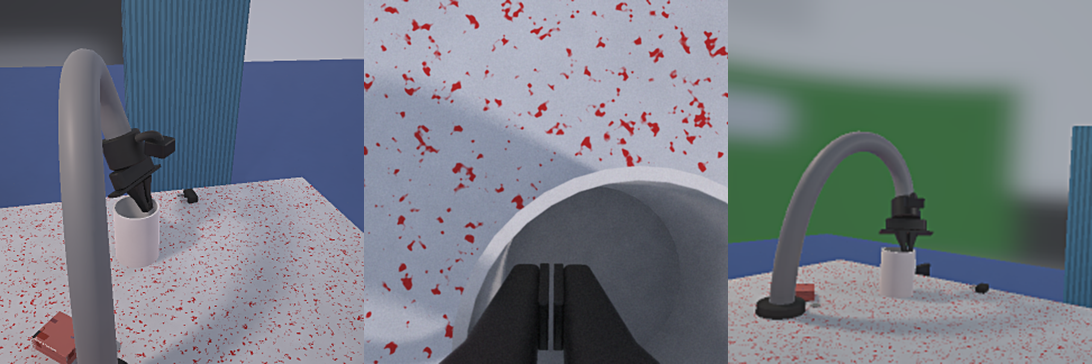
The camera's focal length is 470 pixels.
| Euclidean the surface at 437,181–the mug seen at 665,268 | 103 millimetres |
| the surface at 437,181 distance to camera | 200 millimetres |
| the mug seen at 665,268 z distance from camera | 196 millimetres |
